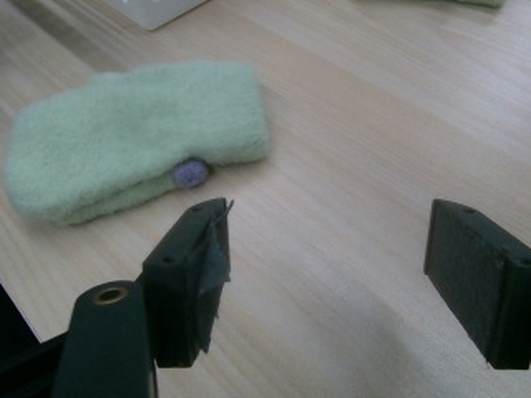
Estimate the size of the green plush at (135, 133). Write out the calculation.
Physical size ≈ 11.6 cm
Edges: (3, 176), (259, 94)
Apparent size = sqrt((259 - 3)^2 + (176 - 94)^2) = 269 px
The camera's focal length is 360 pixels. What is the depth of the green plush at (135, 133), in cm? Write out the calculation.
Depth = focal length * physical size / apparent size = 360 * 11.6 / 269 = 15.5 cm
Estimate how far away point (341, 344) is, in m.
0.125
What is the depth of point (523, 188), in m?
0.157
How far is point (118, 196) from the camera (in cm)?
15.5
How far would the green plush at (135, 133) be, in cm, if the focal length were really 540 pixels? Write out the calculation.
Depth = focal length * physical size / apparent size = 540 * 11.6 / 269 = 23.3 cm
